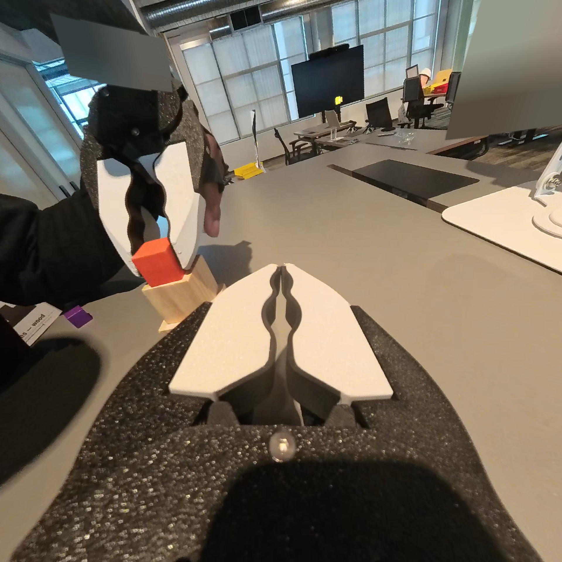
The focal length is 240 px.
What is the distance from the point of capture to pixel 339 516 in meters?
0.040

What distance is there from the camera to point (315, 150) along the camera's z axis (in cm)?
401.8

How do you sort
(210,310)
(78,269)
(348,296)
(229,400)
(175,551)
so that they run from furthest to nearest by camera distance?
(78,269) > (348,296) > (210,310) > (229,400) > (175,551)

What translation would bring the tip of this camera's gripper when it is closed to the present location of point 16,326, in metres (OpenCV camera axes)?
(-0.362, 0.073, 0.180)

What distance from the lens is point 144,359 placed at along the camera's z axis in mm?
71

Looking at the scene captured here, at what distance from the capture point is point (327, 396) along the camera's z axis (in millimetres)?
65

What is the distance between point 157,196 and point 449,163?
1.740ft

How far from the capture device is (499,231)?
26.2 centimetres

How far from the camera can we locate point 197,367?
0.068 meters

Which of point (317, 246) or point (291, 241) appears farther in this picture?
point (291, 241)

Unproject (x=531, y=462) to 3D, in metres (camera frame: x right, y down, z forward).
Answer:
(0.129, 0.093, 0.121)

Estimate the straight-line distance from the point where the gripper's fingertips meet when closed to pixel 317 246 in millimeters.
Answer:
206

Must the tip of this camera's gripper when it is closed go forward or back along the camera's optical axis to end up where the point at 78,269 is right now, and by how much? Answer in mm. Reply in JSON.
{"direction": "forward", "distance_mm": 166}

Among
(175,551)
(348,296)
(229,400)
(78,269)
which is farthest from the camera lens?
(78,269)

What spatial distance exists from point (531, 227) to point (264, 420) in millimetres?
335

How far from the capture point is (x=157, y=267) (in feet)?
0.550

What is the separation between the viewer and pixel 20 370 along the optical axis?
0.929 ft

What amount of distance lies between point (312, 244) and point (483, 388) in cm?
24.5

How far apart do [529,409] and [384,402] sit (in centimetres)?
14.8

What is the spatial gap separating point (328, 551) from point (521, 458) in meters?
0.154

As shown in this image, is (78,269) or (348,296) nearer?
(348,296)

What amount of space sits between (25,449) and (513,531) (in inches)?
12.39

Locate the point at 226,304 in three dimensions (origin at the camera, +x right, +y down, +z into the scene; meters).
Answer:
(-0.021, 0.009, 0.092)

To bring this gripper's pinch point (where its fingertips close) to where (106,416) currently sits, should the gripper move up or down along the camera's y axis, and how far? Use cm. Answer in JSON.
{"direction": "down", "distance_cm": 4.3}

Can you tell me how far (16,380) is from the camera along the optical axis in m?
0.269

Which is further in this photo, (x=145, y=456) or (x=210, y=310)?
(x=210, y=310)

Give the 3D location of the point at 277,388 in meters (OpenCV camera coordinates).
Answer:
(-0.002, 0.085, 0.185)
